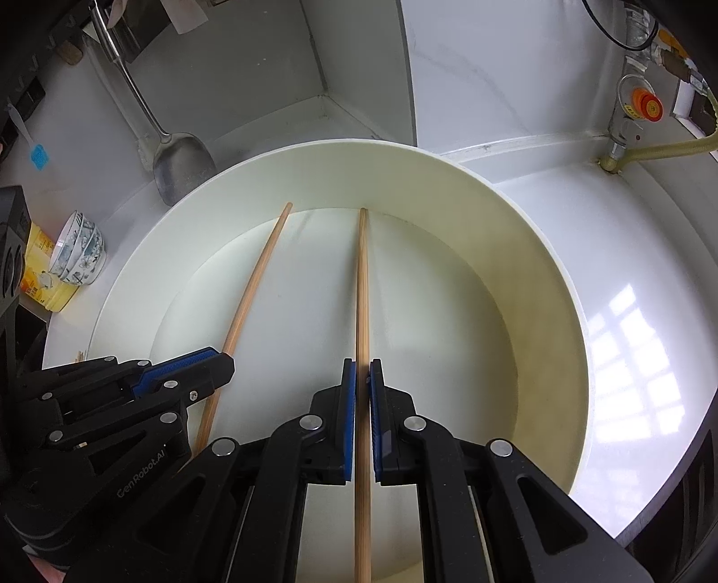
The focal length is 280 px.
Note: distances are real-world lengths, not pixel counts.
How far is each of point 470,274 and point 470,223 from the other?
0.109 ft

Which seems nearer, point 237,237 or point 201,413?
point 201,413

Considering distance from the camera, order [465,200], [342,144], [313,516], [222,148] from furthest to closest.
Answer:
[222,148] → [342,144] → [465,200] → [313,516]

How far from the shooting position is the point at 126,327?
0.518 feet

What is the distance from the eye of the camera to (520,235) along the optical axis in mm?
112

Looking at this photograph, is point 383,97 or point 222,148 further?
point 222,148

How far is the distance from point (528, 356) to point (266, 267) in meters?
0.178

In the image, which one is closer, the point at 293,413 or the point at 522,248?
the point at 522,248

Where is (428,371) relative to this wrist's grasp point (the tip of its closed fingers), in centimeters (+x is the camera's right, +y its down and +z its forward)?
(3.5, -0.1, 1.1)

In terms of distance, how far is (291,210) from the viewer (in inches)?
8.23

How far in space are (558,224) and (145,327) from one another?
369 millimetres

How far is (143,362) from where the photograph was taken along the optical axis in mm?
112

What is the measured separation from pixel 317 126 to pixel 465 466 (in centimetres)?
42.7

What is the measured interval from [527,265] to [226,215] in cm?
21.1

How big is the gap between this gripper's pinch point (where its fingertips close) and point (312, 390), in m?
0.034

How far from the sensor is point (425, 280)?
16.5cm

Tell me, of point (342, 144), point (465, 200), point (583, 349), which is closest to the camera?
point (583, 349)

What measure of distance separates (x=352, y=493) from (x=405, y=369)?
7.3 cm

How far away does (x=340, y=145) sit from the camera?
6.30 inches

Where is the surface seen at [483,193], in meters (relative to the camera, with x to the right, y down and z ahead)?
(0.063, -0.058, 0.123)

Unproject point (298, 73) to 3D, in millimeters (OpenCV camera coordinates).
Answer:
(-90, -340, 289)

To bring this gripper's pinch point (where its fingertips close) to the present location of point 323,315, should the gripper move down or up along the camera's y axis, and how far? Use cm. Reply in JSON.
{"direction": "up", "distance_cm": 3.0}

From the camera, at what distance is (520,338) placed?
129mm

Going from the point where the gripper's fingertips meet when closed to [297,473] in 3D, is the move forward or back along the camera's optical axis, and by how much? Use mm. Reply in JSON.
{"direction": "back", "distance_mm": 71}

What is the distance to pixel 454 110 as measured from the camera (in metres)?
0.163

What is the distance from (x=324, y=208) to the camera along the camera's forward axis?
20.7cm

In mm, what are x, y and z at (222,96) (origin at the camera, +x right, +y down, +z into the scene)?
(-198, -301, 273)
